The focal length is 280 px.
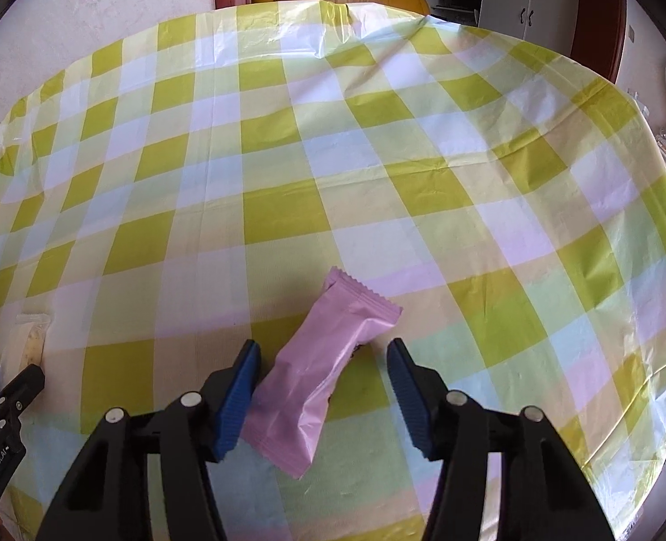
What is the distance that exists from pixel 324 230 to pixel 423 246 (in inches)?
2.51

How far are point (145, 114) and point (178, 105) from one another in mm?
44

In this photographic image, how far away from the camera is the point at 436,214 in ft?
0.605

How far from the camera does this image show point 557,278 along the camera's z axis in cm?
15.5

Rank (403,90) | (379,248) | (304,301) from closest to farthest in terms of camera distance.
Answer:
1. (304,301)
2. (379,248)
3. (403,90)

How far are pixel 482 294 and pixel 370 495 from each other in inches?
4.94

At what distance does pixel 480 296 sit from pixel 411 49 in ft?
1.013

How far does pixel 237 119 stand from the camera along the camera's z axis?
0.804 feet

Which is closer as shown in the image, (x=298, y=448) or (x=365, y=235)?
(x=298, y=448)

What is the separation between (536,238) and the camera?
0.567ft

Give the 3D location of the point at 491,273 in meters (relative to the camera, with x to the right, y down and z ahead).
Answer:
(0.102, 0.001, 0.158)

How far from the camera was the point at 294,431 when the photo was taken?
0.090m

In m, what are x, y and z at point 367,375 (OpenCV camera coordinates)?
(0.016, 0.048, 0.121)

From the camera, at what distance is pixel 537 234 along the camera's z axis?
174 millimetres

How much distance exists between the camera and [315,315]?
109 millimetres

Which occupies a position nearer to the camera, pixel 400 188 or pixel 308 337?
pixel 308 337

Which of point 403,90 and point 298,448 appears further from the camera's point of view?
point 403,90

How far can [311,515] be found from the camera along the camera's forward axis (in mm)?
80

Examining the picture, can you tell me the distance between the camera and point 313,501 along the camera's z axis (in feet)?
0.276

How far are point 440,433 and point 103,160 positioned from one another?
0.374 m

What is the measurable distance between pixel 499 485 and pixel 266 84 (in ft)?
1.312

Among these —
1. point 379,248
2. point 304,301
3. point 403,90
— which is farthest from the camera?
point 403,90

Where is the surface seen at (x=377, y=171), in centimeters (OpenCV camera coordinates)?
(3.5, -7.8, 20.6)
